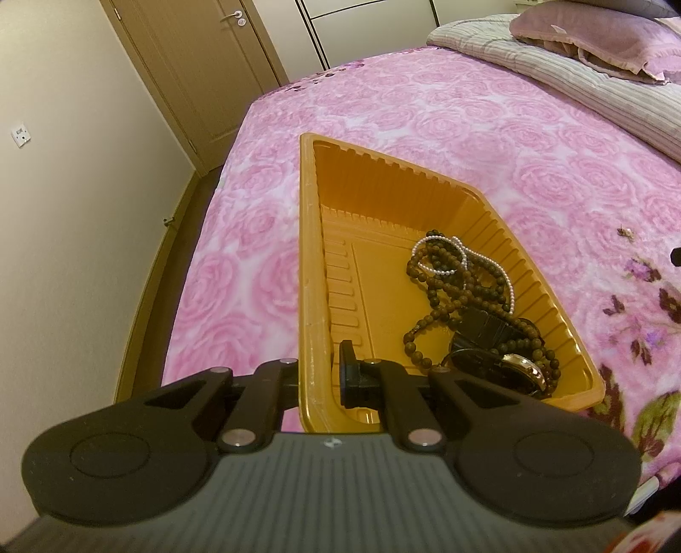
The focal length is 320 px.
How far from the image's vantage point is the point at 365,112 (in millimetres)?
677

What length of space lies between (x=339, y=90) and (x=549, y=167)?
27.16 inches

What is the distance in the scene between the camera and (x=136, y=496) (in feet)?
0.120

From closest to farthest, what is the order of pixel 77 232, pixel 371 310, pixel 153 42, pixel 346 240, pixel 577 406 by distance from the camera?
pixel 577 406, pixel 371 310, pixel 346 240, pixel 77 232, pixel 153 42

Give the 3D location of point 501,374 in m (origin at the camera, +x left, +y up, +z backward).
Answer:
(-0.105, -0.065, -0.172)

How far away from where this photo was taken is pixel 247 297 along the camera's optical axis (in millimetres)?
355

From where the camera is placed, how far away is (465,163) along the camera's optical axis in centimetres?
43.6

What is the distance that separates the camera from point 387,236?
0.981 ft

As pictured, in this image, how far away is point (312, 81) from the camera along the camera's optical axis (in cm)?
103.7

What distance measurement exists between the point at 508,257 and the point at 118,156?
1.776m

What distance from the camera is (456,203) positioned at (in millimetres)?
323

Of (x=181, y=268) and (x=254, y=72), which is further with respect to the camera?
(x=254, y=72)

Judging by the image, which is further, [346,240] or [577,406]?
[346,240]

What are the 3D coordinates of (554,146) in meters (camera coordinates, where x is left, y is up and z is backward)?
(-0.364, 0.203, -0.402)

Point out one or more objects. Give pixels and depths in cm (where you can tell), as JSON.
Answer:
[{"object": "orange tray", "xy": [313, 263], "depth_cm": 14.9}, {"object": "white pearl string", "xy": [463, 252]}, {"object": "wristwatch", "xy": [521, 368], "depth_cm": 16.0}, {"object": "brown bead strands", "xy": [450, 281]}]

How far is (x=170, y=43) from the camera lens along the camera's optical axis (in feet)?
4.853

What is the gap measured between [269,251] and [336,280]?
191 mm

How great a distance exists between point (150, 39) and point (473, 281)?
2329 millimetres
